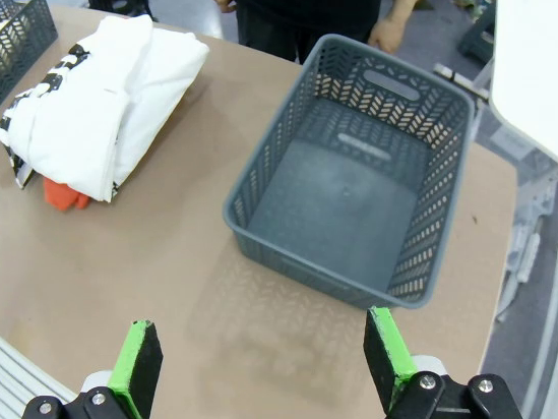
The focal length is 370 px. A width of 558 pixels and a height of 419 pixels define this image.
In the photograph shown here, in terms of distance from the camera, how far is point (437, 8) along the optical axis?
209.8cm

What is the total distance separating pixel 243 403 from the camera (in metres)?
0.399

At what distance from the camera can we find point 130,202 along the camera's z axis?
48.2cm

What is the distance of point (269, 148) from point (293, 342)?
0.765 ft

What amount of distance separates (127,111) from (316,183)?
0.272m

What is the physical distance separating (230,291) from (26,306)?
0.292 meters

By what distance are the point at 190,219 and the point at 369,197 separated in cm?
24.6

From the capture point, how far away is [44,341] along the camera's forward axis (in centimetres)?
40.2

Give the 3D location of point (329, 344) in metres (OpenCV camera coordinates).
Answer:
(0.063, 0.166, 0.433)

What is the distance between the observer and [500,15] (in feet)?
2.432

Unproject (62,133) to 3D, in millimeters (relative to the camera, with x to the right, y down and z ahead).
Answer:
(-267, -97, 399)

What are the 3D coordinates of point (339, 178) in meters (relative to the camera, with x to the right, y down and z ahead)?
(0.085, -0.044, 0.515)

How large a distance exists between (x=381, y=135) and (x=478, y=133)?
1.390 m

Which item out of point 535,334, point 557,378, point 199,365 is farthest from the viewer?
point 535,334

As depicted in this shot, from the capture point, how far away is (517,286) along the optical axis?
1.384 m

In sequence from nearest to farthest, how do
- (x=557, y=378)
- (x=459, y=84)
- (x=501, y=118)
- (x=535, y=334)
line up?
(x=501, y=118) → (x=557, y=378) → (x=535, y=334) → (x=459, y=84)

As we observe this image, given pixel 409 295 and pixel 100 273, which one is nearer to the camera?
pixel 409 295

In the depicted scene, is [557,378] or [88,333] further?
[557,378]

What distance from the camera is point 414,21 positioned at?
2.000 m

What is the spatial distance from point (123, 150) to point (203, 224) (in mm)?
145

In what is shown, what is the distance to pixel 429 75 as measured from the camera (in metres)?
0.444

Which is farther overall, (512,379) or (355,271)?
(512,379)

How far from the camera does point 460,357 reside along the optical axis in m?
0.433
